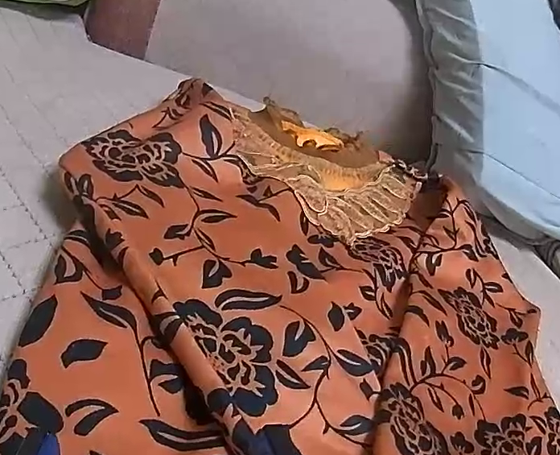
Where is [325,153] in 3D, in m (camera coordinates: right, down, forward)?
(0.047, -0.074, 0.497)

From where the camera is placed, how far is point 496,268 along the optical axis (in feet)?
1.48

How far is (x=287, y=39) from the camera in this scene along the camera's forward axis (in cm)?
66.8

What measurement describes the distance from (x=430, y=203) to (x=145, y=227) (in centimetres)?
33.5

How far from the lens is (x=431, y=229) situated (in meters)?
0.45

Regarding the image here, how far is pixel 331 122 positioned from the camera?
0.71 meters

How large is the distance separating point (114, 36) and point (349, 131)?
0.35 m

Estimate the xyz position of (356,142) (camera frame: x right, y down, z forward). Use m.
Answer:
(0.087, -0.094, 0.545)

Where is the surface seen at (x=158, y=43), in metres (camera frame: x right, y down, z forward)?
(-0.153, -0.254, 0.633)

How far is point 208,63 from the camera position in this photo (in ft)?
2.14

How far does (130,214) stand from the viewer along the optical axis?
254 mm

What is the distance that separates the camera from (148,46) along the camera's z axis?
0.63 m

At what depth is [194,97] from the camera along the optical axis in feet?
1.33

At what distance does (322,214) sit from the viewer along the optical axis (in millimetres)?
415

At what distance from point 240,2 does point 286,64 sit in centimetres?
10.8
